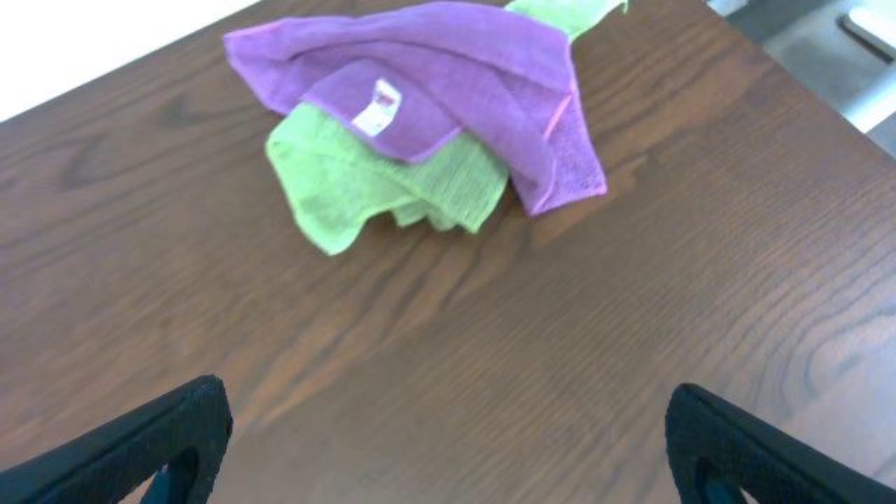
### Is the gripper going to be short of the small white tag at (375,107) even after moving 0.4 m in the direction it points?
No.

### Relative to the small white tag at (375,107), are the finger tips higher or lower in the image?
Lower.

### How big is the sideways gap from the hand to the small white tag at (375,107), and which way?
0.049 m left.

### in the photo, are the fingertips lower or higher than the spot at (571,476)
Higher.

